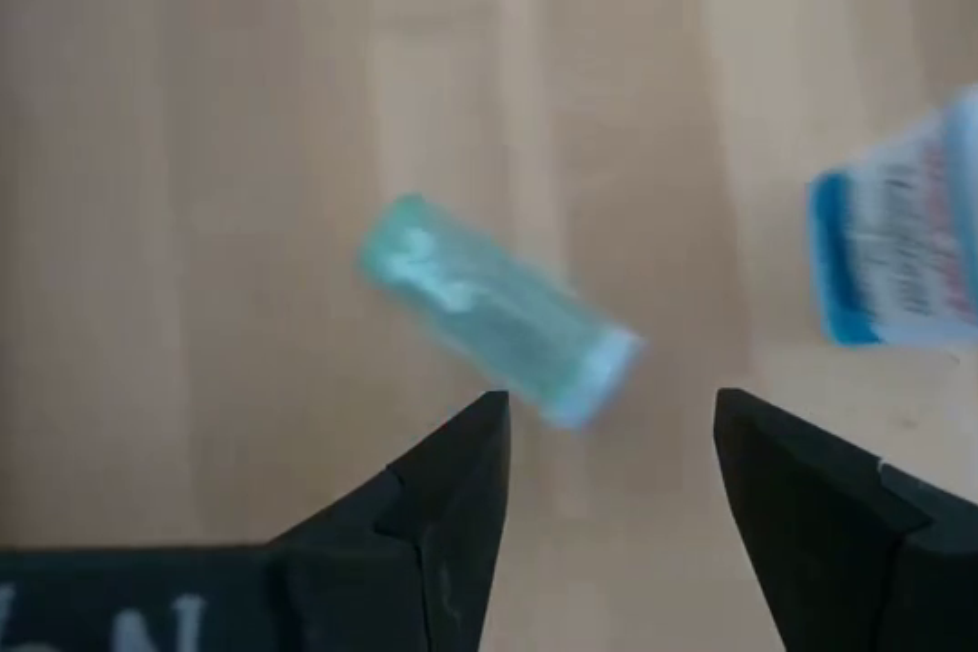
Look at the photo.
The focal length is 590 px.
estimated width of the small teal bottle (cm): 2.7
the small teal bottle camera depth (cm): 14.4
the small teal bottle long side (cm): 7.3
